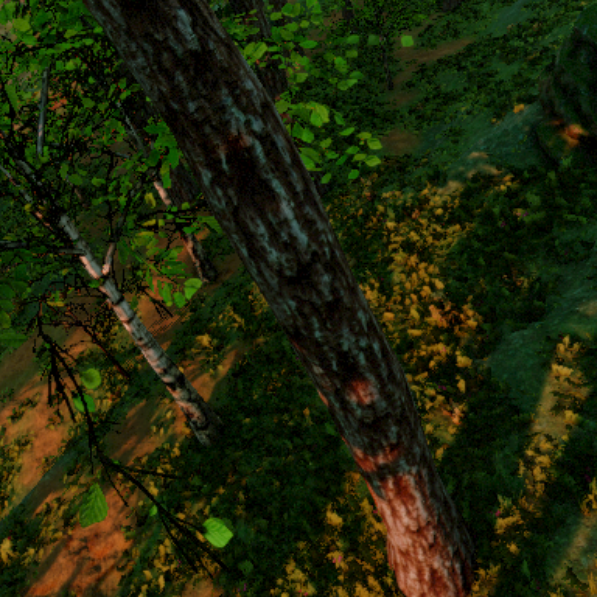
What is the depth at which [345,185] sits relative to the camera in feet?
60.6

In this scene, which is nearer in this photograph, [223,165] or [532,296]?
[223,165]

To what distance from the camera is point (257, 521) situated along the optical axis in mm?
9974

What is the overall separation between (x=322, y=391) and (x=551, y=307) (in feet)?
20.9

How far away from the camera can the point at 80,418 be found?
51.5 feet

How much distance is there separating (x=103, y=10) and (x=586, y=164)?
11.4 m

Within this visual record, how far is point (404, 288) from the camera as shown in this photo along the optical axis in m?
12.1

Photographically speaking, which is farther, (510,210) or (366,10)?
(366,10)

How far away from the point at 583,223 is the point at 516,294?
182 cm

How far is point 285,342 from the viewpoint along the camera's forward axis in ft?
42.8

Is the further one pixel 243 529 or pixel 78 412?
pixel 78 412

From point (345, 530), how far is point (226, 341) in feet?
21.7

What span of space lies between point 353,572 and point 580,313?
568cm

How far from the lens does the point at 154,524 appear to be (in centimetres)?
1108

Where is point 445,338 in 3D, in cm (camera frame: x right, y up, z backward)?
(287, -71, -1056)

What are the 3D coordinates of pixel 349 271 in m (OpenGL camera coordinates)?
(0.40, 0.25, -4.22)

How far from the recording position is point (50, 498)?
42.4 feet

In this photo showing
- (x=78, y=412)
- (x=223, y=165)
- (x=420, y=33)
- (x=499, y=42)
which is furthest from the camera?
(x=420, y=33)

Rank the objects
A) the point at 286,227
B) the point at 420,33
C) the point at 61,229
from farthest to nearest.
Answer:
the point at 420,33, the point at 61,229, the point at 286,227

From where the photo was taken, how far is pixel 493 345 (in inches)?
390

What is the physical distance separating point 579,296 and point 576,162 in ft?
12.3

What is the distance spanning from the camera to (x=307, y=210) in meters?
3.63

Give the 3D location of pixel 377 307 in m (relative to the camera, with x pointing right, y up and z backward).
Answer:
(1.78, -0.12, -12.17)
